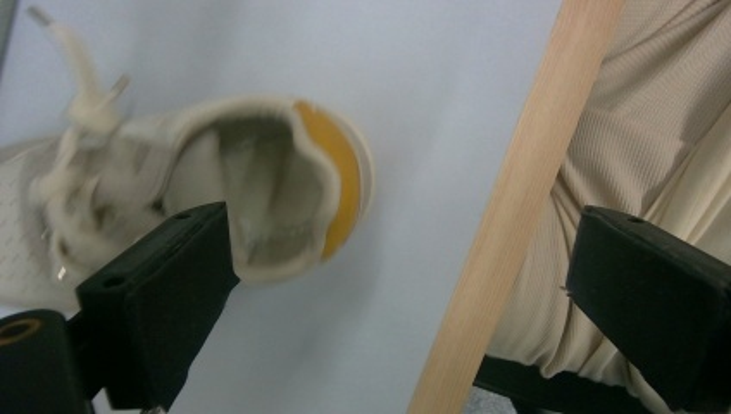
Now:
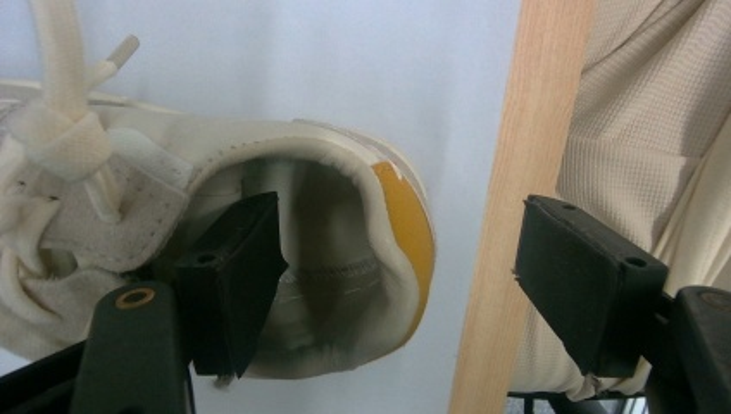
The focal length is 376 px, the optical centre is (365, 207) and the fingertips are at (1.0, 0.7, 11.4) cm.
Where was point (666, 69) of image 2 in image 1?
[676, 69]
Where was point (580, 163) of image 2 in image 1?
[592, 131]
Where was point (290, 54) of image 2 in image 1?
out of view
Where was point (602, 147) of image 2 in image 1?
[613, 121]
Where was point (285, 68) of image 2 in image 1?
out of view
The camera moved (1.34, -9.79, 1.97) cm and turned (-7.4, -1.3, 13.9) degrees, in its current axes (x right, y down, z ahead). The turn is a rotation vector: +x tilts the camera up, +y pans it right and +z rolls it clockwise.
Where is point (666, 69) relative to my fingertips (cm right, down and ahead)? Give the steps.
In image 1: (676, 69)
Lens distortion: small
Corrected for the turn = (676, 69) rotated by (7.4, 1.3, -13.9) degrees = (662, -73)
Shift in y = -73 − 69 = -142 px
Pixels from centre = -73 − 207 = -280 px
Depth = (focal length × move down − pixels from centre × move ahead) ÷ shift = (376 × (-9.79) − (-280) × 1.97) ÷ (-142) = (-3681.04 − (-551.6)) ÷ (-142) = -3129.44 ÷ (-142) = 22.0 cm
Right of the camera ≈ 17.8 cm
Down from the camera ≈ -8.2 cm
Offset = (right, down, depth) − fingertips = (17.8, -8.2, 22.0) − (1.0, 0.7, 11.4) = (16.8, -8.9, 10.6) cm
Between the fingers? no
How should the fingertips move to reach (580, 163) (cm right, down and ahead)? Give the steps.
In image 1: (592, 131)
Lens distortion: small
Corrected for the turn = (592, 131) rotated by (7.4, 1.3, -13.9) degrees = (582, 20)
Shift in y = 20 − 163 = -143 px
Pixels from centre = 20 − 207 = -187 px
Depth = (focal length × move down − pixels from centre × move ahead) ÷ shift = (376 × (-9.79) − (-187) × 1.97) ÷ (-143) = (-3681.04 − (-368.39)) ÷ (-143) = -3312.65 ÷ (-143) = 23.2 cm
Right of the camera = (x − centre x) × depth ÷ focal length = (580 − 365) × 23.2 ÷ 376 = 13.3 cm
Down from the camera = (y − centre y) × depth ÷ focal length = (163 − 207) × 23.2 ÷ 376 = -2.7 cm
Offset = (right, down, depth) − fingertips = (13.3, -2.7, 23.2) − (1.0, 0.7, 11.4) = (12.3, -3.4, 11.8) cm
Between the fingers? no
